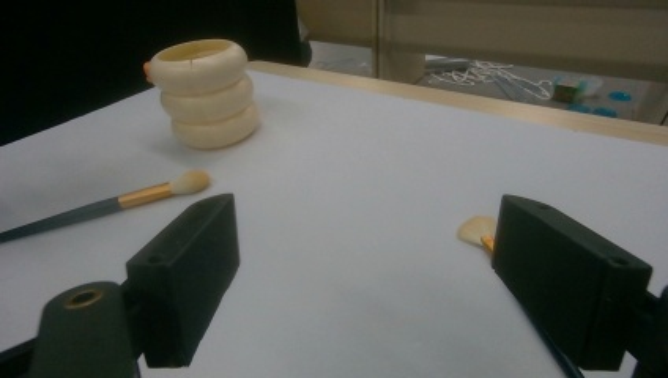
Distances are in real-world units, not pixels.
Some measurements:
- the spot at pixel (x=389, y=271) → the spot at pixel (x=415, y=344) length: 53 mm
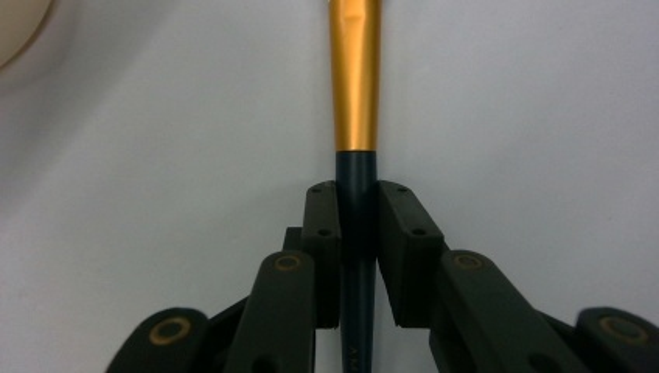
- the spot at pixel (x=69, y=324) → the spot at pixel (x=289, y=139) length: 98 mm
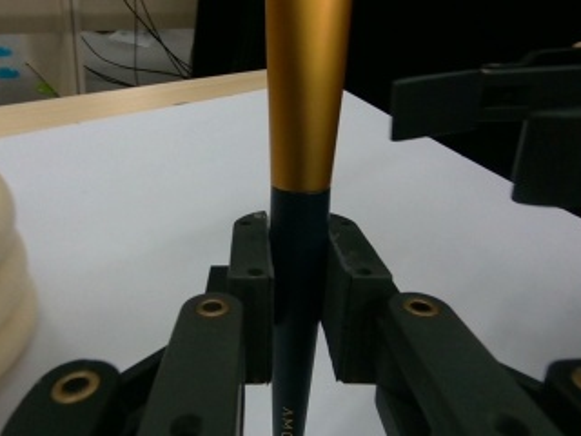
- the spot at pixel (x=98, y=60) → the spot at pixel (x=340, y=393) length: 2211 mm
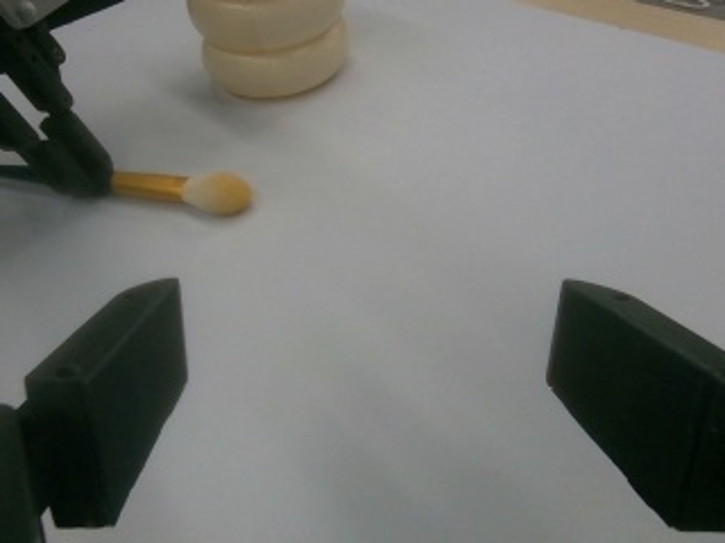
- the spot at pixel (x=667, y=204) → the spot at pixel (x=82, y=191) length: 304 mm
